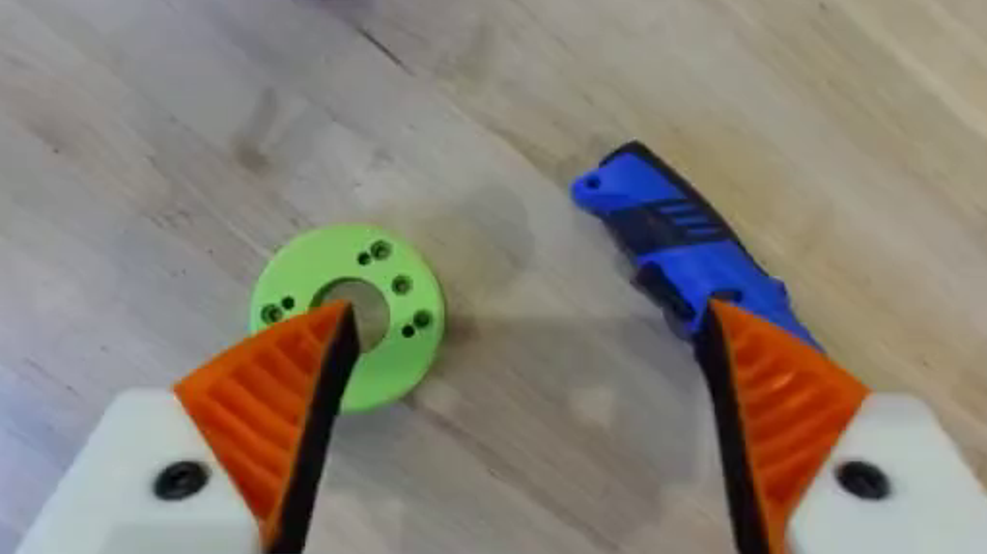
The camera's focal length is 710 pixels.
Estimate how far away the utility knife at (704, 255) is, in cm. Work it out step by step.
True size ≈ 5.1 cm
Opposite edges: (656, 302), (731, 230)
Size in pixels = √((731 - 656)² + (302 - 230)²) = 104 px
Distance from the camera = focal length · true size / size in pixels = 710 · 5.1 / 104 = 34.8 cm
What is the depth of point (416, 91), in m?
0.361
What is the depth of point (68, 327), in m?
0.328
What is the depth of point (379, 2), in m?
0.360
